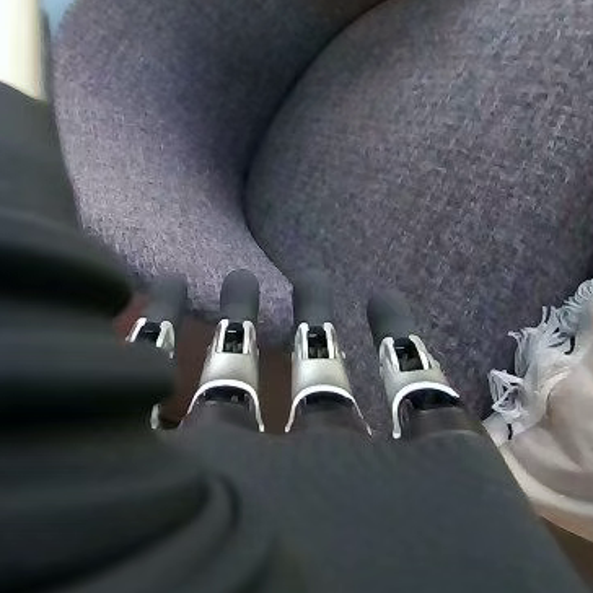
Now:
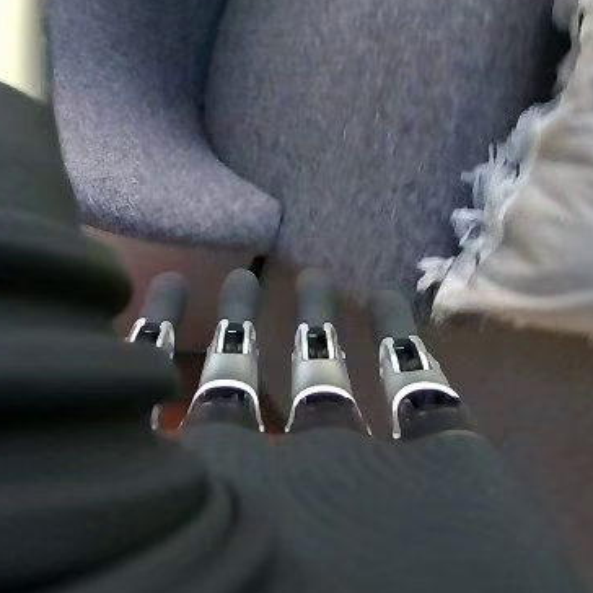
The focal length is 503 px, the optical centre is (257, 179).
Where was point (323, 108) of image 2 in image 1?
[371, 215]
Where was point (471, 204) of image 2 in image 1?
[512, 365]
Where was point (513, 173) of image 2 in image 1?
[566, 345]
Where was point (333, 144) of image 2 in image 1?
[374, 255]
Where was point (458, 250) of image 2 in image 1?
[489, 413]
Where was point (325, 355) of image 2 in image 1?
on the gripper
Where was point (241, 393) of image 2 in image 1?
on the gripper
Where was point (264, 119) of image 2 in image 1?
[307, 207]
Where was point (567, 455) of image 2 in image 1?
out of view
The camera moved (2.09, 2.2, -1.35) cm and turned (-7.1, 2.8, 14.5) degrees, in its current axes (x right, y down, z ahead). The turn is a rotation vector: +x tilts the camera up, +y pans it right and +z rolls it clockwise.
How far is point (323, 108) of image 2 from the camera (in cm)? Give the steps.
Match in image 1: (371, 215)
Lens distortion: small
With the camera's turn undone = (371, 215) rotated by (7.1, -2.8, -14.5) degrees = (343, 127)
Disparity in x = 343 − 323 = 20 px
Pixels from centre = 343 − 257 = 86 px
Depth = (focal length × move right − pixels from centre × move ahead) ÷ disparity = (503 × 2.09 − 86 × (-1.35)) ÷ 20 = (1051.27 − (-116.1)) ÷ 20 = 1167.37 ÷ 20 = 58.4 cm
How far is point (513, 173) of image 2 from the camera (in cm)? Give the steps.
Match in image 1: (566, 345)
Lens distortion: too large to triangulate
Depth ≈ 43.4 cm
